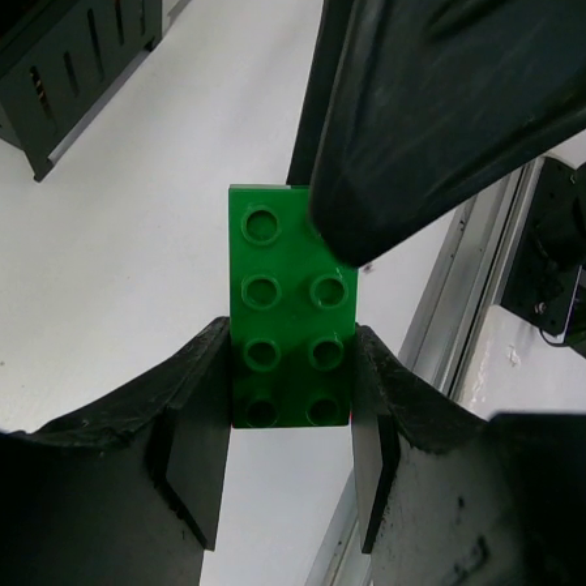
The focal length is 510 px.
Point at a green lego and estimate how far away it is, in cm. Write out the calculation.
Location: (289, 287)
Edge pixels: (293, 187), (293, 427)
Apparent size = 427 - 187 = 240 px
Physical size: about 6.4 cm
Distance = focal length * physical size / apparent size = 510 * 6.4 / 240 = 13.6 cm
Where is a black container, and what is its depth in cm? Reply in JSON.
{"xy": [28, 65], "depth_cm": 32.7}
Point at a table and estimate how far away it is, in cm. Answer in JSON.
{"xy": [54, 287], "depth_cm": 40.3}
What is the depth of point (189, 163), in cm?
46.6
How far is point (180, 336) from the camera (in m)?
0.42
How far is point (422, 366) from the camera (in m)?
0.48
